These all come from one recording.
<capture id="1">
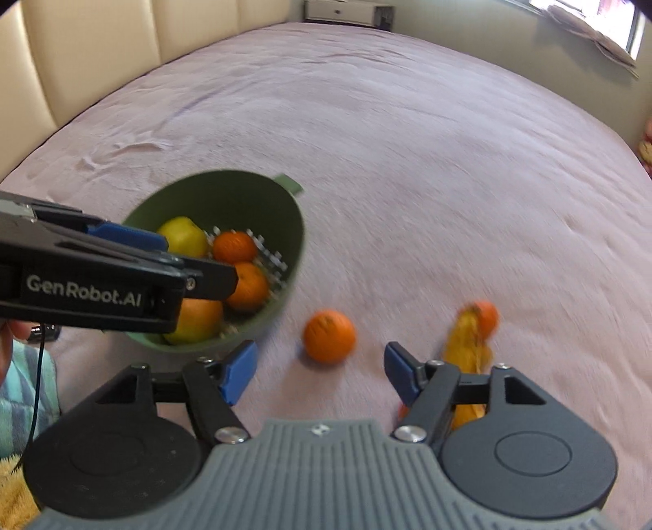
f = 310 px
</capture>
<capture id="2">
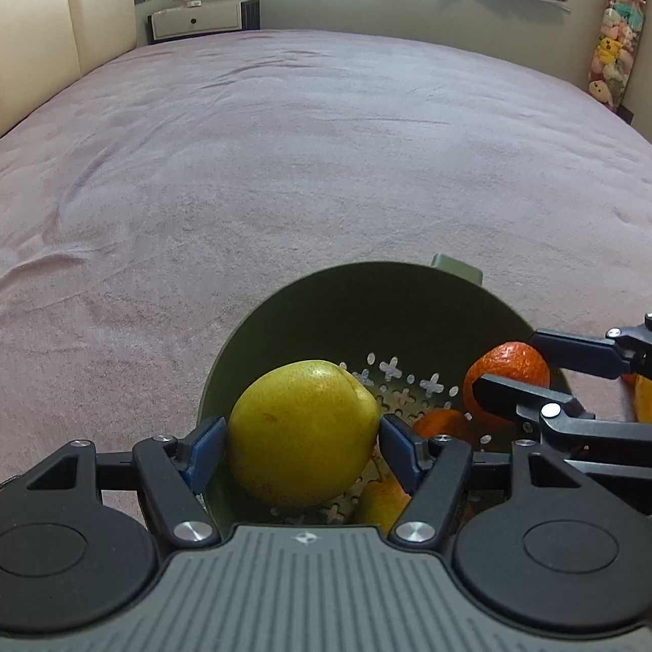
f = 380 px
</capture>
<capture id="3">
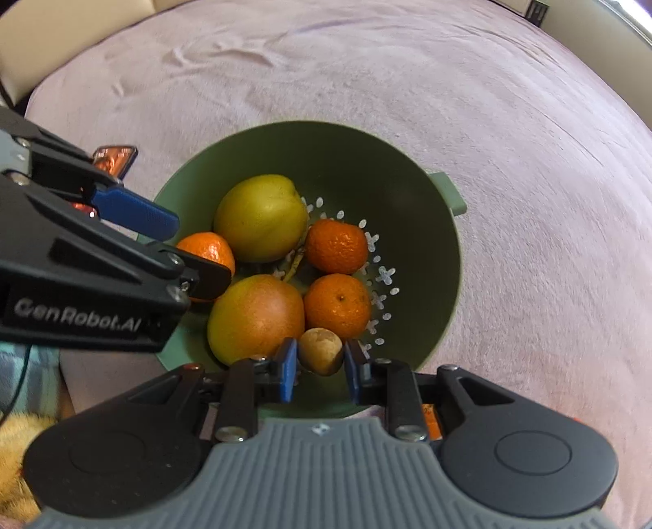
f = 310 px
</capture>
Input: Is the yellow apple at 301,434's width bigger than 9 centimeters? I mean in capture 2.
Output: no
